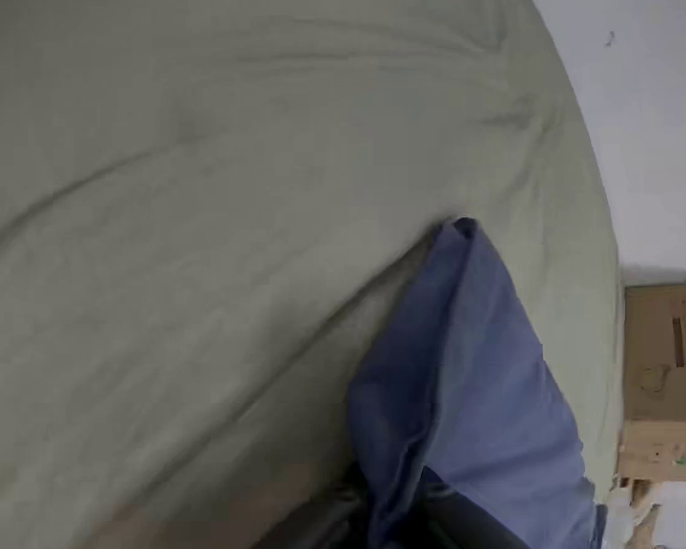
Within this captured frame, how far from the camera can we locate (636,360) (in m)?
0.84

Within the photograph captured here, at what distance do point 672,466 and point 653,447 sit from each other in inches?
7.16

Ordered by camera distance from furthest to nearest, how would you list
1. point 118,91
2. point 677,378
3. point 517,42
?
point 677,378
point 517,42
point 118,91

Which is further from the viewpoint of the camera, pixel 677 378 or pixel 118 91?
pixel 677 378

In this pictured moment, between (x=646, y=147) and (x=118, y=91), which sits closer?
(x=118, y=91)

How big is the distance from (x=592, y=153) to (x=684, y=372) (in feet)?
2.40

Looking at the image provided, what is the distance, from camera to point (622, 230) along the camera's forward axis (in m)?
0.96

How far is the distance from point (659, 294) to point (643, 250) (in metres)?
0.19

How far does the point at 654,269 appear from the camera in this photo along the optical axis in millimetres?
962

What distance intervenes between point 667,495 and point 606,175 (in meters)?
2.48

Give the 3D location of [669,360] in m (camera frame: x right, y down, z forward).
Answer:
(1.029, 0.236, 0.753)

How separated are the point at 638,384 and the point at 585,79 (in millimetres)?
937

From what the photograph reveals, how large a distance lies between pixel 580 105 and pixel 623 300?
0.70 m

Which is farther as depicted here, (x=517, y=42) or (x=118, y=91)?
(x=517, y=42)

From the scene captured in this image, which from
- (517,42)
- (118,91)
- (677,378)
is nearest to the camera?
(118,91)

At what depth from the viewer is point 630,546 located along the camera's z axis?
954 mm

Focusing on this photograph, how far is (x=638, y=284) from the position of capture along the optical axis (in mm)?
1041

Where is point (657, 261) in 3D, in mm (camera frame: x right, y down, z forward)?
(1139, -96, 933)

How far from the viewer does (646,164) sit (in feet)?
2.54

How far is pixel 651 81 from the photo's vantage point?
61.4 cm

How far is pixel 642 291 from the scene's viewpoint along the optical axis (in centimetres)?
100.9

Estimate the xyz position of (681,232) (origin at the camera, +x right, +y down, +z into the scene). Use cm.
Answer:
(113.6, -19.9, 81.1)

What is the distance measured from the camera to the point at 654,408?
69.1 centimetres
